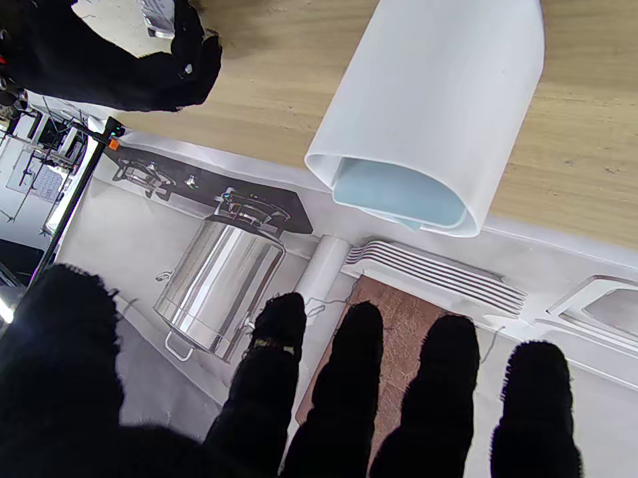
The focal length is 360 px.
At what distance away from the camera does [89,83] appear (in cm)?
28.3

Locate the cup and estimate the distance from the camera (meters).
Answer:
(426,119), 0.161 meters

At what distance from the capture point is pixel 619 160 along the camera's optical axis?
0.27m

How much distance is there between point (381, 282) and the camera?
574 mm

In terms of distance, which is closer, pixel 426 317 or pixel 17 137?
pixel 426 317

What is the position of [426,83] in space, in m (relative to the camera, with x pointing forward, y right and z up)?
(0.165, 0.048, 0.069)

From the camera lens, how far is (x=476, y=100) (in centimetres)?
16.7

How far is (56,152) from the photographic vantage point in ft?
14.77

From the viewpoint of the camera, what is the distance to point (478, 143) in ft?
0.55

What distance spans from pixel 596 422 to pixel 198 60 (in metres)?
0.58

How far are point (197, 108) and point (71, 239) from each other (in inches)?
28.18

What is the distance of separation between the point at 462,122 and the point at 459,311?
402 mm

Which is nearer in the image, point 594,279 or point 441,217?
point 441,217

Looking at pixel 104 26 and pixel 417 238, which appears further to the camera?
pixel 417 238

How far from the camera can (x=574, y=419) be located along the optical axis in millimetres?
428

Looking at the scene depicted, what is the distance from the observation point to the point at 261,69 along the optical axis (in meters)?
0.38

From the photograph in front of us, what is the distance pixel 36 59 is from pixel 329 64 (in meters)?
0.23

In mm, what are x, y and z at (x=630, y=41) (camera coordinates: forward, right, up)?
(184, 154, 98)
